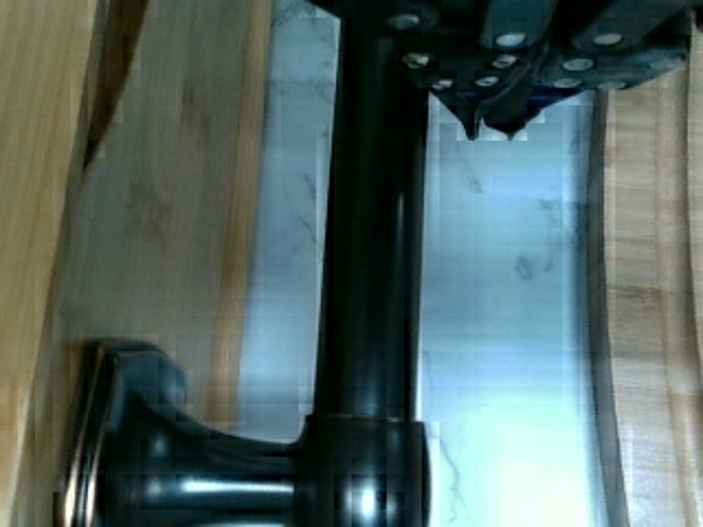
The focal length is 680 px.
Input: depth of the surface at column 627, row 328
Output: Close to 198 mm.
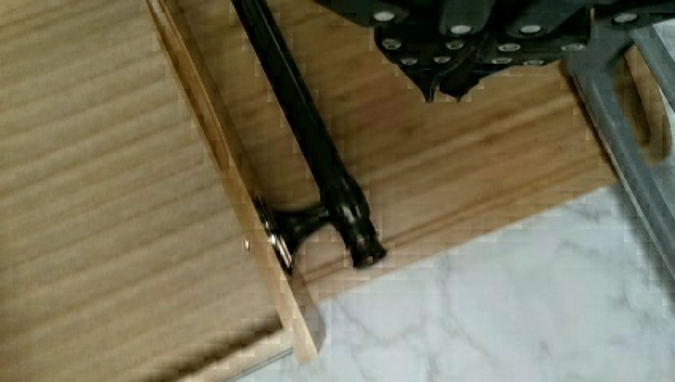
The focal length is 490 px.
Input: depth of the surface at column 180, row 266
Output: Close to 375 mm.
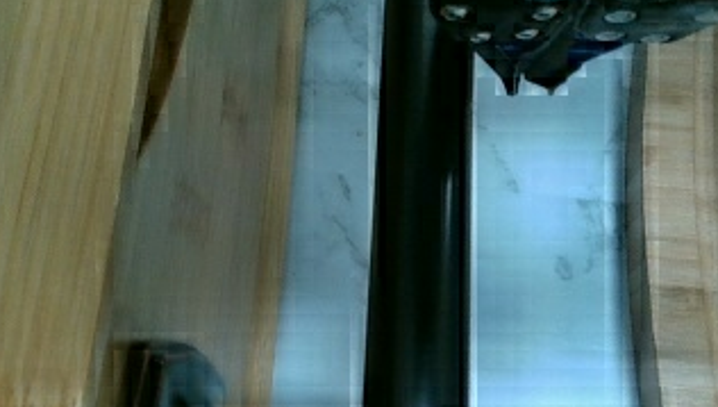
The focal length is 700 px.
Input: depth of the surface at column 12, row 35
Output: Close to 109 mm.
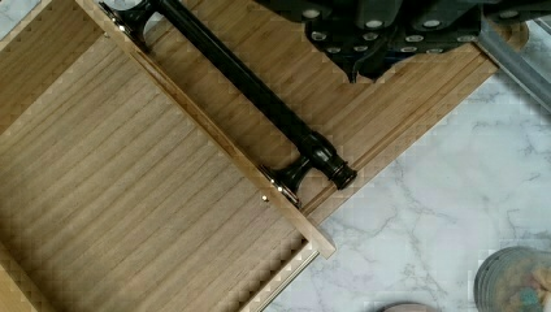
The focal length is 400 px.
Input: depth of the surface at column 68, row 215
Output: Close to 455 mm.
